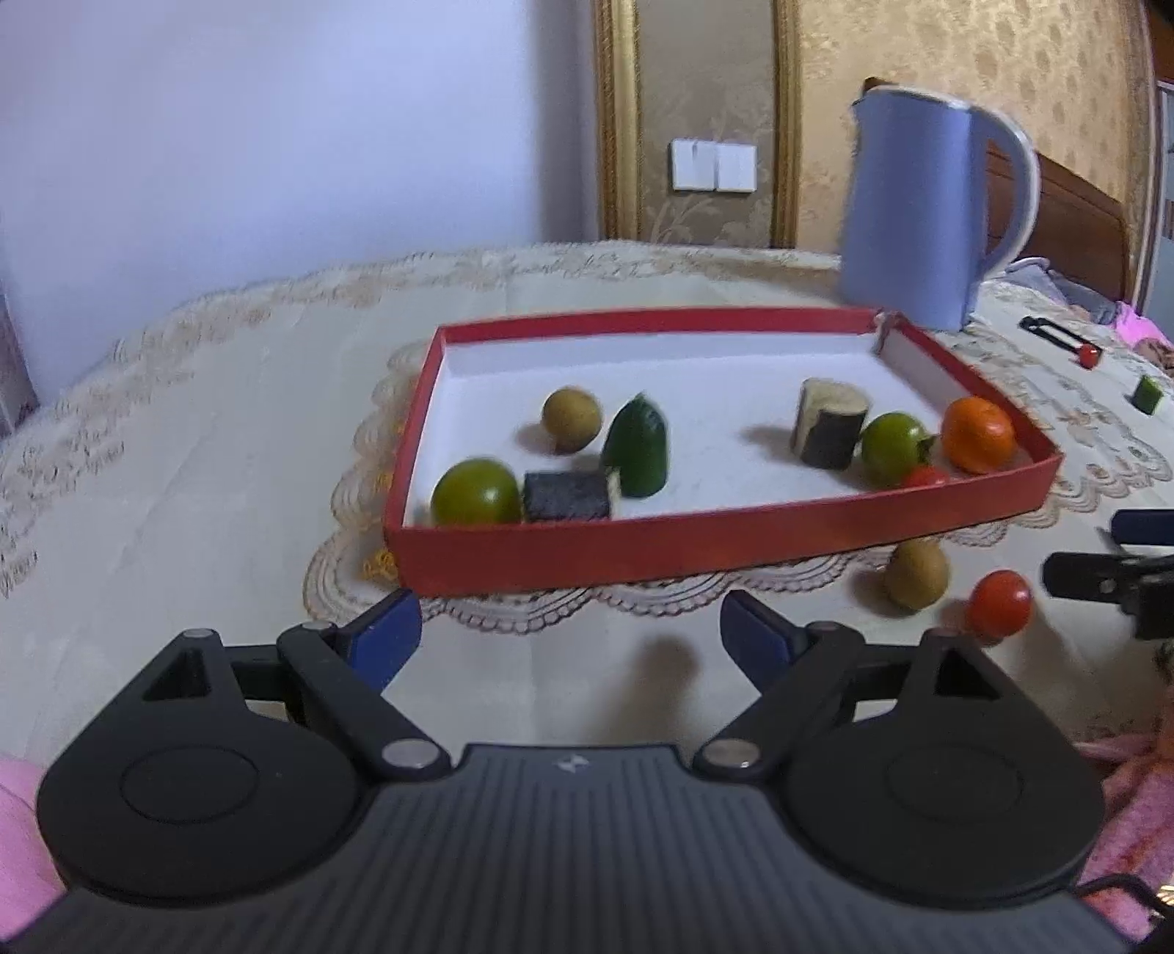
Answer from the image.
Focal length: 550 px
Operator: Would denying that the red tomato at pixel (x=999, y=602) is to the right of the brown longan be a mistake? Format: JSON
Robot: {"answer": "yes"}
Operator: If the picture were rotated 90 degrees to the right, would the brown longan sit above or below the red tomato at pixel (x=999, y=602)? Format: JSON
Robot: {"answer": "above"}
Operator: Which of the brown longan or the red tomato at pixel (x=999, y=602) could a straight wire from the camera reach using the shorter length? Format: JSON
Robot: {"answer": "the red tomato"}
